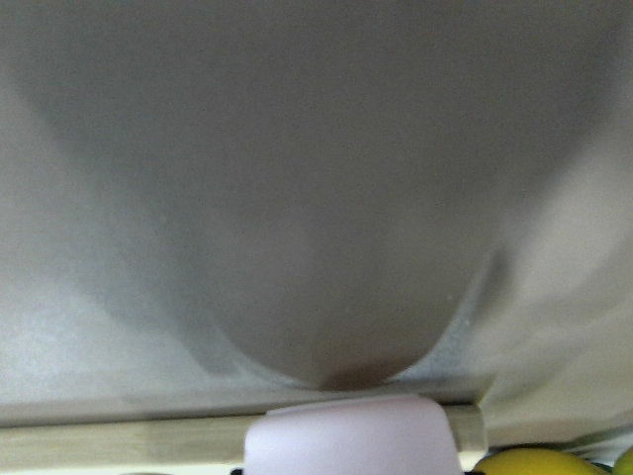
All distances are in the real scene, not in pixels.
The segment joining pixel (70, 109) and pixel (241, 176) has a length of 25 mm.
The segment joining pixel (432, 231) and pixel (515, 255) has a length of 21 mm.
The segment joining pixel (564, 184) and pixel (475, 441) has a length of 124 mm.
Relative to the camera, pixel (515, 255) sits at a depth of 92 mm.
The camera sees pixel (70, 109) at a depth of 60 mm.
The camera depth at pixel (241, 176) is 71 mm.
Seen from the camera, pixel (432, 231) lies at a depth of 84 mm.
